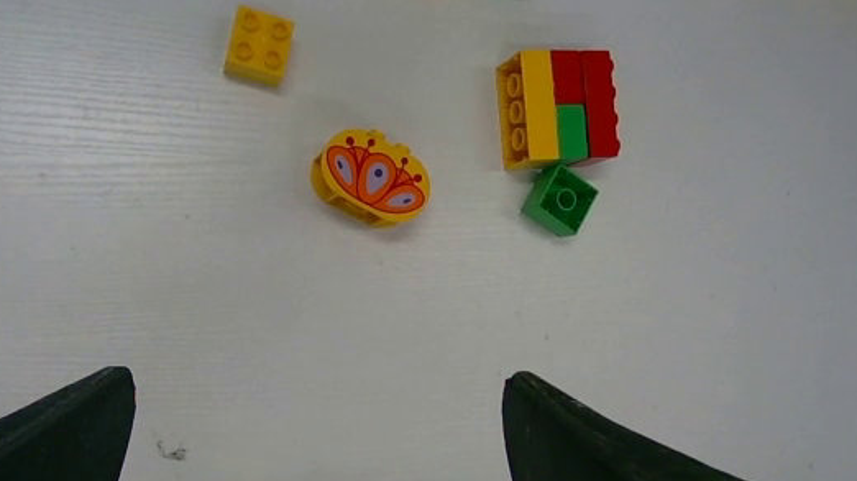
Q1. Would you need to slide right to line up with the small green brick at pixel column 570, row 115? Answer in JSON.
A1. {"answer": true}

Q2. how far ahead of the gripper tips is the small green brick at pixel column 570, row 115 along its axis
(in centimeters) Answer in JSON.
A2. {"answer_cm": 24.0}

Q3. Side offset from my fingertips to the small yellow brick at pixel column 261, row 41? (in centimeters) Answer in JSON. Positive means left.
A3. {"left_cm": 3.5}

Q4. What forward advance puts the fingertips level with the small yellow brick at pixel column 261, row 41? (in centimeters) Answer in JSON.
A4. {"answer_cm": 24.3}

